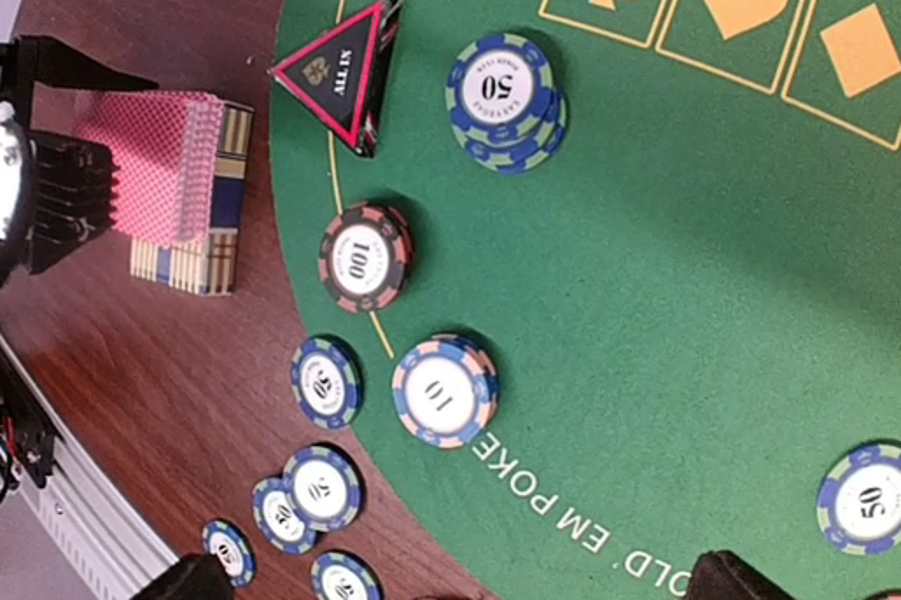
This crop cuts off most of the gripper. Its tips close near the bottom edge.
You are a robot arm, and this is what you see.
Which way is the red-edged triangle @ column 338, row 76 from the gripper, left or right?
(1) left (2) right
(1) left
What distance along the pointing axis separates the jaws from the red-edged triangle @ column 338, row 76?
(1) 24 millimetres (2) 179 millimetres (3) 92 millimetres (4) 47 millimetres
(2) 179 millimetres
